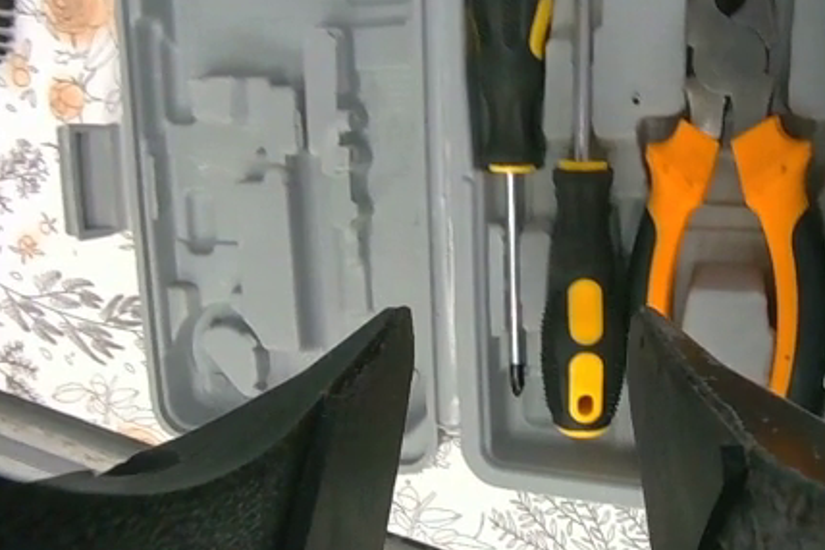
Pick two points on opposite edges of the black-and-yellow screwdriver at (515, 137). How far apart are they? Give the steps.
Actual span ≈ 2.2 cm
Edge pixels: (473, 137), (544, 137)
Span in the image = 544 - 473 = 71 px
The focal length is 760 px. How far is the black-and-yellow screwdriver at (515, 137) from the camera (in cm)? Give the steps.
Depth = focal length * actual span / span in the image = 760 * 2.2 / 71 = 23.5 cm
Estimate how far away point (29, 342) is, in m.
0.337
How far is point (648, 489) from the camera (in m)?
0.128
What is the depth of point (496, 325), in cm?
24.4
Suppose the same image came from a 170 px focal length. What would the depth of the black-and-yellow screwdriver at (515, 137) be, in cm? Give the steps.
Depth = focal length * actual span / span in the image = 170 * 2.2 / 71 = 5.3 cm
